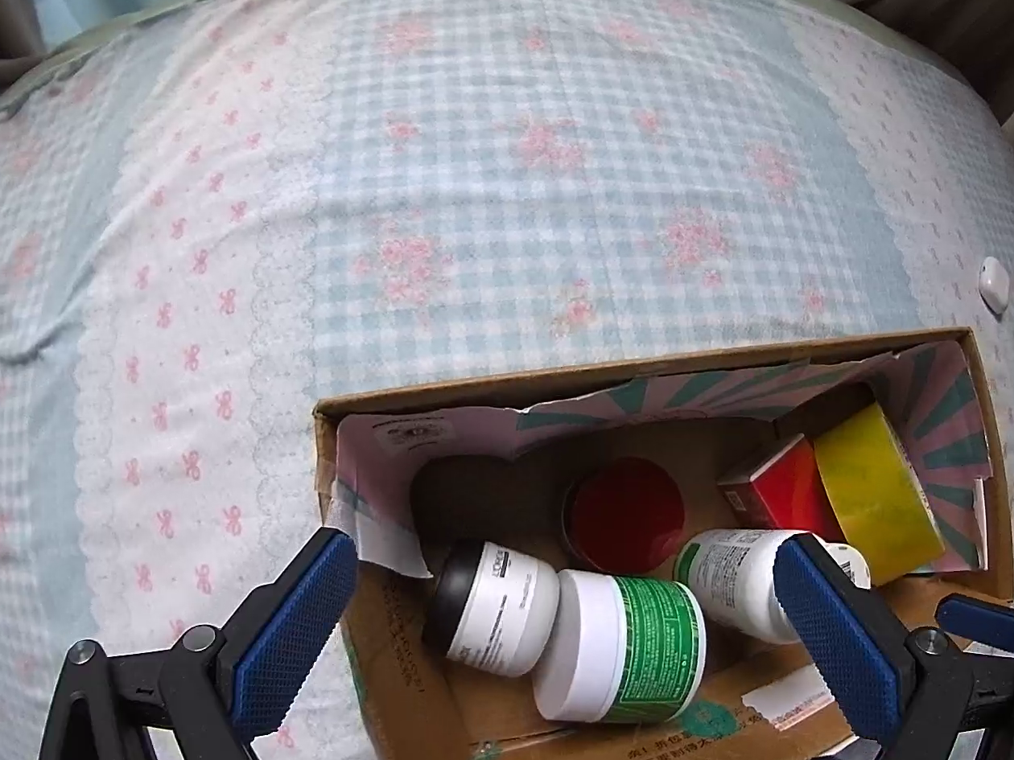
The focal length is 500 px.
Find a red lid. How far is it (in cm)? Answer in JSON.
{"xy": [628, 517], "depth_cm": 20.6}
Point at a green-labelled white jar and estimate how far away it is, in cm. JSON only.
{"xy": [633, 647], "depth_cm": 16.9}
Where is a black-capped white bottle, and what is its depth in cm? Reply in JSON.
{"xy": [490, 605], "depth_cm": 17.4}
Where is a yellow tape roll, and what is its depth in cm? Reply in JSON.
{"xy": [874, 496], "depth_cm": 19.6}
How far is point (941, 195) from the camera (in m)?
0.367
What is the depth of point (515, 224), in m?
0.268
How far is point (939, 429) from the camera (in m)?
0.233
